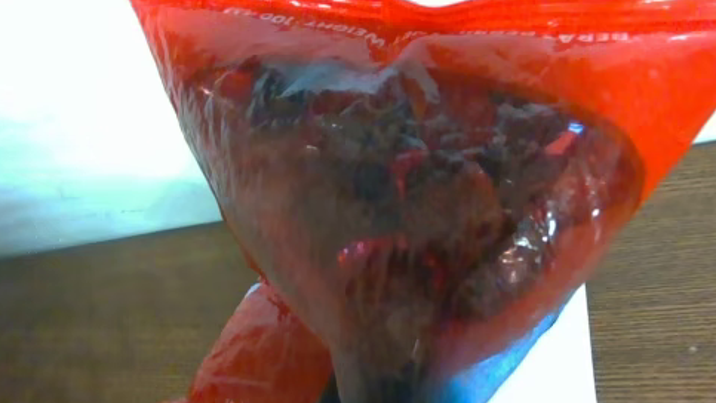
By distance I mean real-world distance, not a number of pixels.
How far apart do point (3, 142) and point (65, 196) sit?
2.64 inches

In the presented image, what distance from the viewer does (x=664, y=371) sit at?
206 mm

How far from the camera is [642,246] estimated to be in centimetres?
23.7

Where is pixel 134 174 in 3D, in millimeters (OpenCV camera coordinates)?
(-160, -20, 356)

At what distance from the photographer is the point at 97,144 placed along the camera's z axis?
328 mm

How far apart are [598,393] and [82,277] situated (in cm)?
41.7

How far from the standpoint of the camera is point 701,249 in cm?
22.4

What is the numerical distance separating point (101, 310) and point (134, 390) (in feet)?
0.299

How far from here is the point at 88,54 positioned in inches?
10.18

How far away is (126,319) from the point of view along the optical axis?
381 mm

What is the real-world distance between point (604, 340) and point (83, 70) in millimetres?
304

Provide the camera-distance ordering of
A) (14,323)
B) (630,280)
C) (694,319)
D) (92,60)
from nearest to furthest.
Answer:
(694,319) → (630,280) → (92,60) → (14,323)

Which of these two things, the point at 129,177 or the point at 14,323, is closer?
the point at 129,177

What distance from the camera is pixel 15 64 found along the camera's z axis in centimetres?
27.2

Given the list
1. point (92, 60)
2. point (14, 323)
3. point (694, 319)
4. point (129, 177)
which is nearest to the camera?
point (694, 319)

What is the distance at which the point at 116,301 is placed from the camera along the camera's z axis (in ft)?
1.307

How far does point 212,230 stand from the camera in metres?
0.394

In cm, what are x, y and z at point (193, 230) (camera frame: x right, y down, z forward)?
(-13.4, 2.4, 40.4)

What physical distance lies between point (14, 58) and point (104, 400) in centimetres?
23.0

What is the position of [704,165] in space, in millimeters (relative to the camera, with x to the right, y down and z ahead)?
(185, -19, 244)

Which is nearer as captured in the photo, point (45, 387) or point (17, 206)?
point (45, 387)

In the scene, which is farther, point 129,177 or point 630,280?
point 129,177

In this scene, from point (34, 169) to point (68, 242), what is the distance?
0.128m
